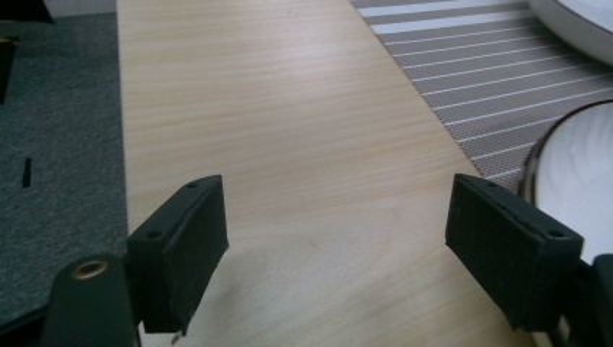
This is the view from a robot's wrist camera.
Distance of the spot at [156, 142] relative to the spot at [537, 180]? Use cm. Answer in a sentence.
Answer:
Measured point to point, the spot at [537, 180] and the spot at [156, 142] are 16.6 centimeters apart.
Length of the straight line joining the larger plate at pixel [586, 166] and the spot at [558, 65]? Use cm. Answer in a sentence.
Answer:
The distance separating the larger plate at pixel [586, 166] and the spot at [558, 65] is roughly 12.4 centimeters.
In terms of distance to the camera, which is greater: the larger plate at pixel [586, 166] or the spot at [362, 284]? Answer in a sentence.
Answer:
Ranking the larger plate at pixel [586, 166] and the spot at [362, 284] by depth, the farther comes out as the larger plate at pixel [586, 166].
